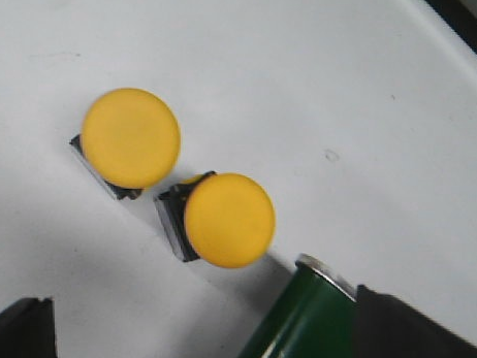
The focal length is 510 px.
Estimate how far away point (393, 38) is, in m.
0.312
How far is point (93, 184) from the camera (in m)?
0.263
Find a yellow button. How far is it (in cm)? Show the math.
Position in the image: (131, 134)
Edge pixels: (98, 100), (165, 176)
Size in the image = √((165 − 98)² + (176 − 100)²) = 101 px
Physical size ≈ 3.8 cm
Depth = focal length × physical size ÷ size in the image = 510 × 3.8 ÷ 101 = 19.2 cm
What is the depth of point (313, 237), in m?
0.294
